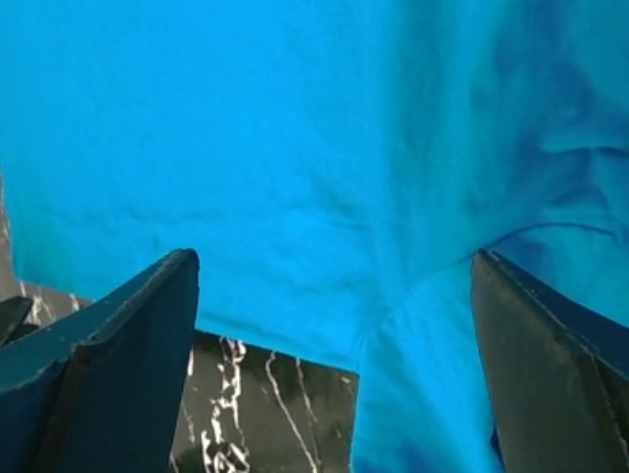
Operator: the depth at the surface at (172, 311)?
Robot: 12.9 cm
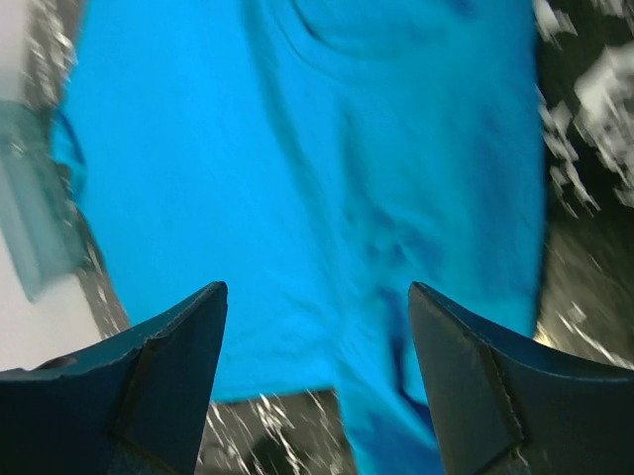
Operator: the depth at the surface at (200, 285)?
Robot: 40.8 cm
